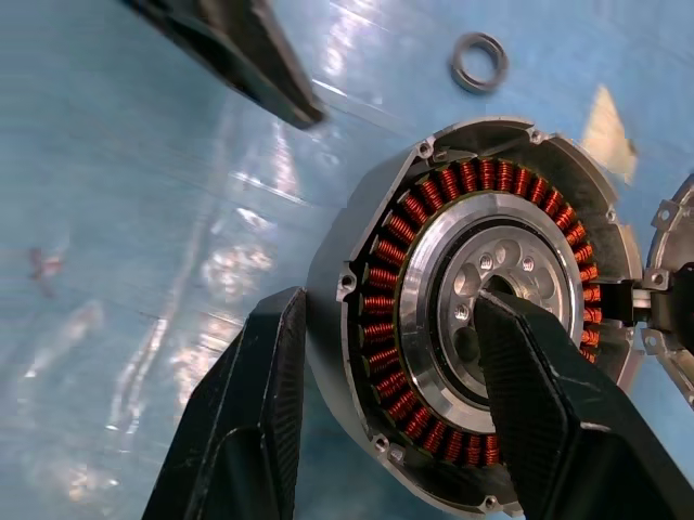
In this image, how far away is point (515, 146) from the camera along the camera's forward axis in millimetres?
115

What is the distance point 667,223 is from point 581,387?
0.072 metres

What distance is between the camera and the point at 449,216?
4.01 inches

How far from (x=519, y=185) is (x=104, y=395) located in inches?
4.79

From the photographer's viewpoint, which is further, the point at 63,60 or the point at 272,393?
the point at 63,60

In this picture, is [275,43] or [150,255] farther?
[150,255]

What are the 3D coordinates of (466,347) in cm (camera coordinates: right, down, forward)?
(3.0, 2.1, 10.5)

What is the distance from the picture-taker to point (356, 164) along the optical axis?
0.134m

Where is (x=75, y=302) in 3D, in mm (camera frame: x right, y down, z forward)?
(-71, 11, 112)

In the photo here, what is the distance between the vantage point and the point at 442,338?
0.101 meters

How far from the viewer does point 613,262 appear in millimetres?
120

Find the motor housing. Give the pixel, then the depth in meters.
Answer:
(375, 233), 0.100 meters

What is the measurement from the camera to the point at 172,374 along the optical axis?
11.6 cm

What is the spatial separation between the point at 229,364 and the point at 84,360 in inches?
2.52

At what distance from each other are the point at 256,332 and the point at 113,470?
0.069m

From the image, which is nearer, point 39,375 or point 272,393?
point 272,393

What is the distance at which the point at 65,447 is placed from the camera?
10.8 cm

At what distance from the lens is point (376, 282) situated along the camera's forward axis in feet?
0.322

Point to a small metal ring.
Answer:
(480,60)
